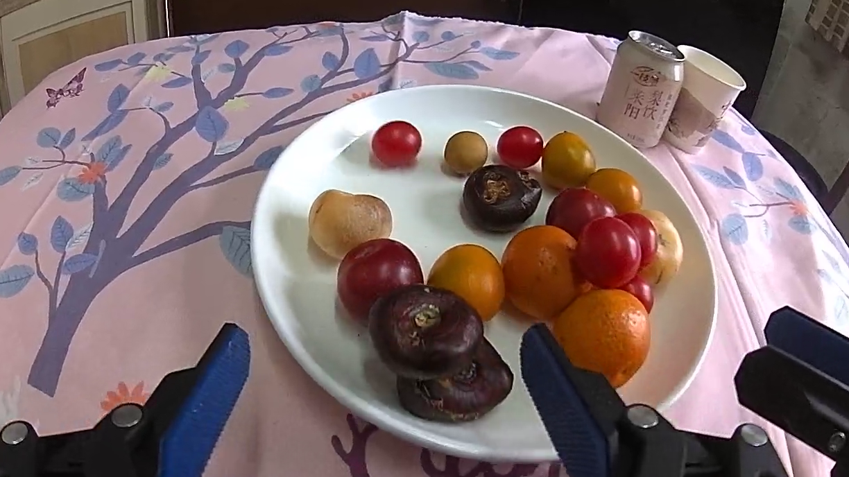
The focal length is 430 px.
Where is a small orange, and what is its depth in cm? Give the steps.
Position in the image: (468, 269)
Opposite edges: (440, 255), (503, 297)
Span in the image = √((503 − 440)² + (297 − 255)²) = 76 px
Actual span ≈ 3.3 cm
Depth = focal length × actual span ÷ span in the image = 430 × 3.3 ÷ 76 = 18.7 cm
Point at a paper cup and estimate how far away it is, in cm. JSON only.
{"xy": [711, 84], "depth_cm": 26.6}
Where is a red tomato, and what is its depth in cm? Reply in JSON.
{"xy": [607, 254], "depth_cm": 15.8}
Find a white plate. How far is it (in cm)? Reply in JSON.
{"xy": [295, 276], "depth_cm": 20.2}
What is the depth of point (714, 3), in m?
0.821
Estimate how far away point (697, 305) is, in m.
0.177
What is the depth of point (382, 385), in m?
0.169
